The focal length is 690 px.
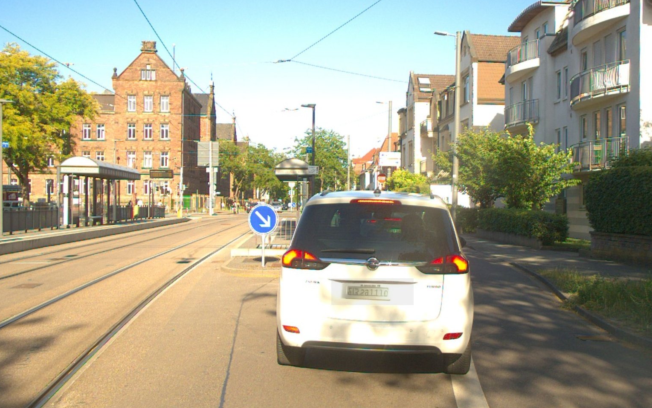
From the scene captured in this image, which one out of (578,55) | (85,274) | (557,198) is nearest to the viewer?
(85,274)

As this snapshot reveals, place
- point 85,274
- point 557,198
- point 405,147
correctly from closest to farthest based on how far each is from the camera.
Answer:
point 85,274 < point 557,198 < point 405,147

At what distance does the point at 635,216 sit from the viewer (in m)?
16.6

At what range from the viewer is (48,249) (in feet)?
73.0

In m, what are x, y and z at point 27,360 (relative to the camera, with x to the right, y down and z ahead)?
(-2.92, 1.46, 6.83)

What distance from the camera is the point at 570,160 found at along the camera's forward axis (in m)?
31.1

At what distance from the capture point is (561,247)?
914 inches

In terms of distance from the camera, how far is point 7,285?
42.4ft

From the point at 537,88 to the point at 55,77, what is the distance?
39417 mm

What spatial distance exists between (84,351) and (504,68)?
3728cm

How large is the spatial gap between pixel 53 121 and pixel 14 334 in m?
53.8

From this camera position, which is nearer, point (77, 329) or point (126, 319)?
point (77, 329)

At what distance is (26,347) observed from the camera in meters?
7.43

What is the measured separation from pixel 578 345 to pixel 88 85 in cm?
5487

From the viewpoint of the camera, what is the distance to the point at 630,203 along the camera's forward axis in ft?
54.5

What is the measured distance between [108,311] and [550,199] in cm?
2253

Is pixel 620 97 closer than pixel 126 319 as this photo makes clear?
No

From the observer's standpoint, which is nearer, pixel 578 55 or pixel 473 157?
pixel 578 55

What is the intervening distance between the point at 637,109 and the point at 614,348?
64.3 feet

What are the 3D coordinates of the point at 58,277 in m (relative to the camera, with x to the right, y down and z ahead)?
(-5.50, 1.43, 14.34)

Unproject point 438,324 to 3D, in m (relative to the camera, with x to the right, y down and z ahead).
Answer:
(0.94, 0.96, 5.75)

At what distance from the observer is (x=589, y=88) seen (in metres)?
27.2

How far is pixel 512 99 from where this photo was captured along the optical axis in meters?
39.5
